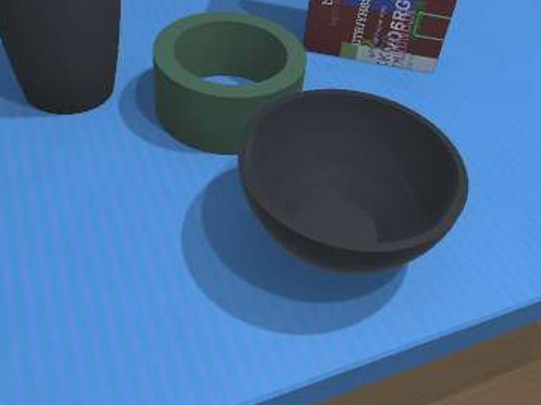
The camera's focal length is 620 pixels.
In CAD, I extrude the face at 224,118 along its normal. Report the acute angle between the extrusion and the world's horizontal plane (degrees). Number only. 0
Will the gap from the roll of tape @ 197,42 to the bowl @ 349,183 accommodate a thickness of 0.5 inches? Yes
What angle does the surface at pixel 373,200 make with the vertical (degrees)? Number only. 45
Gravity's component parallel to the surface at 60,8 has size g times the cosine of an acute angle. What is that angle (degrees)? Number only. 2
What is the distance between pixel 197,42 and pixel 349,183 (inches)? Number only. 6.0
